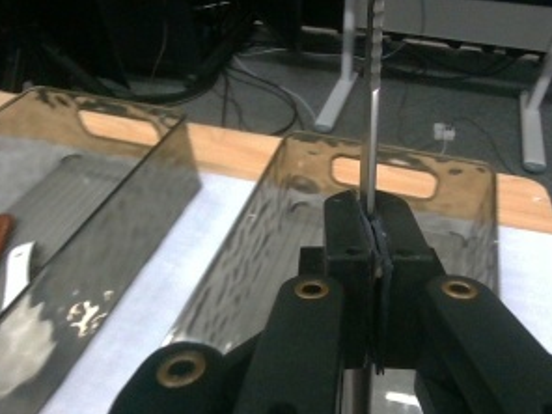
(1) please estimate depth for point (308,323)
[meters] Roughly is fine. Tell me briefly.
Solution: Along the camera's viewing axis, point (308,323) is 0.06 metres out.
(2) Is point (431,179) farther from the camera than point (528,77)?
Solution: No
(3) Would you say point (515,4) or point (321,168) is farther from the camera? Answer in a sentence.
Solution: Of point (515,4) and point (321,168), the more remote from the camera is point (515,4).
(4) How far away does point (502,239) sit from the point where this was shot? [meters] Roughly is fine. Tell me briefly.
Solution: The camera is separated from point (502,239) by 0.31 metres.
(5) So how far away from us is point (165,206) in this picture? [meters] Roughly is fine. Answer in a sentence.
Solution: The distance from the camera to point (165,206) comes out to 0.33 metres.
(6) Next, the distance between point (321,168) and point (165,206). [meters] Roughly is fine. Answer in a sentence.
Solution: The real-world distance between point (321,168) and point (165,206) is approximately 0.13 metres.
